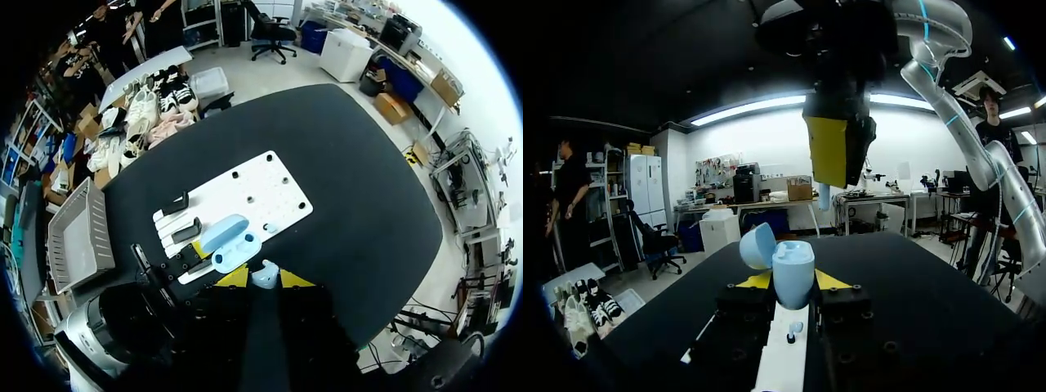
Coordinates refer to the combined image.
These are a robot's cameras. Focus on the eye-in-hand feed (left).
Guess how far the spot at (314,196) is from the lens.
About 347 mm

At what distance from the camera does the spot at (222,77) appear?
About 1172 mm

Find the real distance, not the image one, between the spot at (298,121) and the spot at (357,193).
About 234 mm

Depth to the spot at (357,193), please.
About 356 mm

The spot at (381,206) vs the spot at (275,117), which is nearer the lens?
The spot at (381,206)

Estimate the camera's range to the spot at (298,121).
About 408 mm

